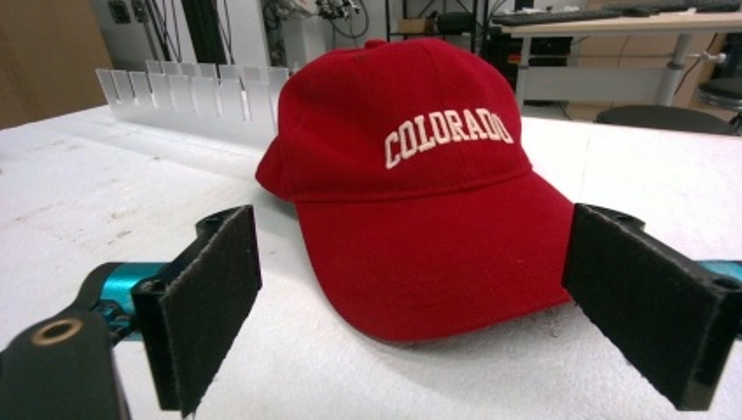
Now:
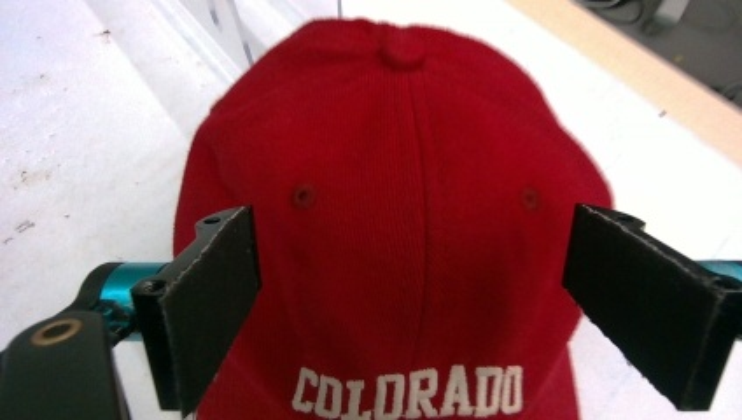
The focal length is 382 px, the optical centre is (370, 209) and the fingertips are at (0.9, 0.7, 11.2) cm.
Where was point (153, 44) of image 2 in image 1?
[193, 155]
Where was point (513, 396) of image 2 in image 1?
[504, 133]
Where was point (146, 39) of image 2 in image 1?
[187, 155]
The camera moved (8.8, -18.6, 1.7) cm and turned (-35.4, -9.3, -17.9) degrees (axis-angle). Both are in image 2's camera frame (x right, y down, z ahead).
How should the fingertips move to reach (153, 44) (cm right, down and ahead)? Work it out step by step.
Same point in image 1: (193, 155)
Lens distortion: small
With the camera's turn undone = (193, 155) rotated by (35.4, 9.3, 17.9) degrees = (288, -204)
Parallax in y = -204 - 44 = -248 px
Pixels from centre = -204 - 209 = -413 px
Depth = (focal length * move down - pixels from centre * move ahead) / parallax = (382 * (-18.6) - (-413) * 1.7) / (-248) = (-7105.2 - (-702.1)) / (-248) = -6403.1 / (-248) = 25.8 cm
Right of the camera: about -14.9 cm
Down from the camera: about -11.3 cm
From the fingertips = (right, down, depth) - fingertips = (-14.9, -11.3, 25.8) - (0.9, 0.7, 11.2) = (-15.8, -12.0, 14.6) cm
Between the fingers? no
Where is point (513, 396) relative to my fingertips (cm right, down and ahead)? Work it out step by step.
Same point in image 1: (504, 133)
Lens distortion: small
With the camera's turn undone = (504, 133) rotated by (35.4, 9.3, 17.9) degrees = (724, -122)
Parallax in y = -122 - 396 = -518 px
Pixels from centre = -122 - 209 = -331 px
Depth = (focal length * move down - pixels from centre * move ahead) / parallax = (382 * (-18.6) - (-331) * 1.7) / (-518) = (-7105.2 - (-562.7)) / (-518) = -6542.5 / (-518) = 12.6 cm
Right of the camera = (x - centre x) * depth / focal length = (513 - 370) * 12.6 / 382 = 4.7 cm
Down from the camera = (y - centre y) * depth / focal length = (396 - 209) * 12.6 / 382 = 6.2 cm
From the fingertips = (right, down, depth) - fingertips = (4.7, 6.2, 12.6) - (0.9, 0.7, 11.2) = (3.8, 5.5, 1.4) cm
Between the fingers? no
